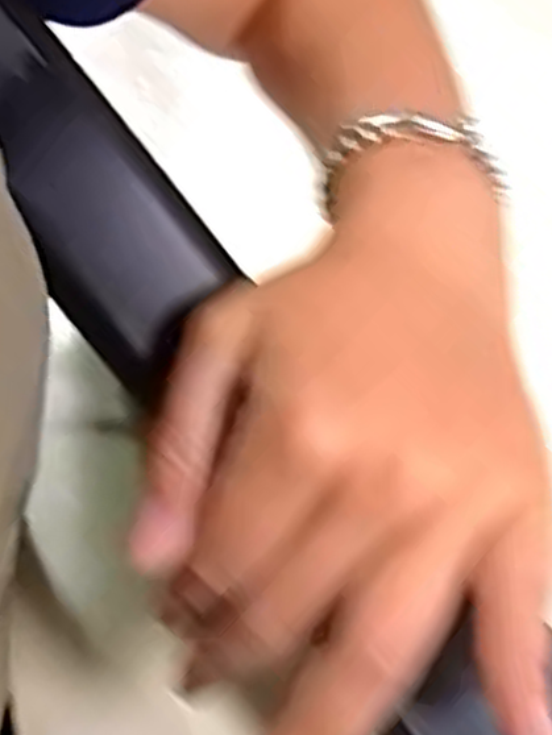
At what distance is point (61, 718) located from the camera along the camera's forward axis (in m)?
0.489

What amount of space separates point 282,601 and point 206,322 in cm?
6.7

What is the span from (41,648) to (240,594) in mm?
298

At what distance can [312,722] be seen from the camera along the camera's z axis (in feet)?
0.725

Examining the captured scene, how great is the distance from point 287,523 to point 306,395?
0.028 metres

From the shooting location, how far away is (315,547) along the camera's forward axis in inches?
8.73

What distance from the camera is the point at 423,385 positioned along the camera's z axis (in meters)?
0.223

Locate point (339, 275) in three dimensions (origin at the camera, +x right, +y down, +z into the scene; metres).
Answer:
(0.015, -0.022, 0.243)

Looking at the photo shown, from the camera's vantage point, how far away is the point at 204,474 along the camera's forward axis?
0.780 feet

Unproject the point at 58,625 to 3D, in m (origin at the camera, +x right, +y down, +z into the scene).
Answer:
(-0.102, 0.121, 0.506)

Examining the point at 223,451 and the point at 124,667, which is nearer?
the point at 223,451

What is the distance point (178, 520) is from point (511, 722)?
0.087 m

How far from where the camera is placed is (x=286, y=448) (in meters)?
0.218

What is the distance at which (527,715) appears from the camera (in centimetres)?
19.1

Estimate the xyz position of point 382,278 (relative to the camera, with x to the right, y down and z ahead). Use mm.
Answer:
(26, -22, 244)

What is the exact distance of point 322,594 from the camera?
0.224m

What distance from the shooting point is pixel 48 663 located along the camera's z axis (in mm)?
499

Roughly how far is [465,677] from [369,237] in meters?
0.106

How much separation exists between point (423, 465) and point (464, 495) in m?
0.011
